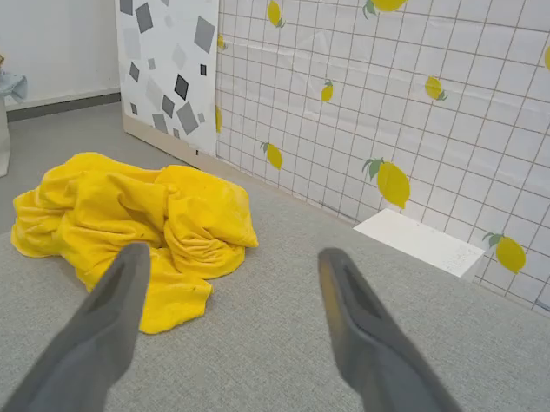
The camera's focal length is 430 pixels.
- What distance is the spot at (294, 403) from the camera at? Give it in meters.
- 0.26 meters.
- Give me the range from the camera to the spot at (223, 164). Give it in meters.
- 1.31 meters.
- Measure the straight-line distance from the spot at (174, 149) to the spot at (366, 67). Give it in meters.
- 0.76 meters.
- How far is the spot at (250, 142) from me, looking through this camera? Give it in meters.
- 1.21 meters.
